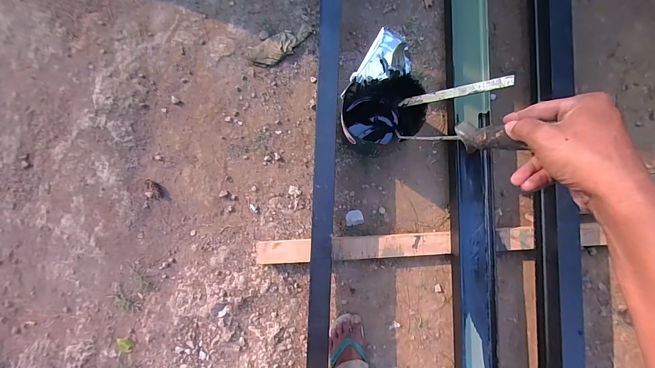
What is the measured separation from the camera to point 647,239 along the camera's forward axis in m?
0.23

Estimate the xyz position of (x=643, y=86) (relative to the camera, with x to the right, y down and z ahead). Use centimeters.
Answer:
(90.8, -27.9, 90.8)

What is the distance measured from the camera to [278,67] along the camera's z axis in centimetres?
94.6

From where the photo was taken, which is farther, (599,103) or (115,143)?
(115,143)

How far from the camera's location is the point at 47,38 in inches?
39.41

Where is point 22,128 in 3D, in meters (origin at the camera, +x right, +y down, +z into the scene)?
(-0.948, -0.174, 0.982)

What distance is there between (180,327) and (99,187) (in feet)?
1.58

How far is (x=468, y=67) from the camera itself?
857 millimetres

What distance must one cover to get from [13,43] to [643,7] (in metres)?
1.93

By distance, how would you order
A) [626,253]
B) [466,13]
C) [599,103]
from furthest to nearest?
1. [466,13]
2. [599,103]
3. [626,253]

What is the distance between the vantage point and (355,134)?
92.1 centimetres

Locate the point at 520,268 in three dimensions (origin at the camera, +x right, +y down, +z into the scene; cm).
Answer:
(55.4, 24.4, 91.0)

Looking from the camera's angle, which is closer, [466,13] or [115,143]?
[466,13]

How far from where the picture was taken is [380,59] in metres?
0.69

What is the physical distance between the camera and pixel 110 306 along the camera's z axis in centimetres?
91.6

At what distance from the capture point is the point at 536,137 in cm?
28.8

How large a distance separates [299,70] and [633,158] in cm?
82.7

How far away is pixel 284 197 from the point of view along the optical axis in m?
0.93

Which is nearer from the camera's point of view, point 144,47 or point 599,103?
point 599,103

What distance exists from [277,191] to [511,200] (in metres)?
0.68

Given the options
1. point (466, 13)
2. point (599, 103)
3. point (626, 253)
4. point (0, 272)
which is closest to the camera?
point (626, 253)

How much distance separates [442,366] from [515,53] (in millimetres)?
930

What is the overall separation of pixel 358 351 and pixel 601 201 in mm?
765
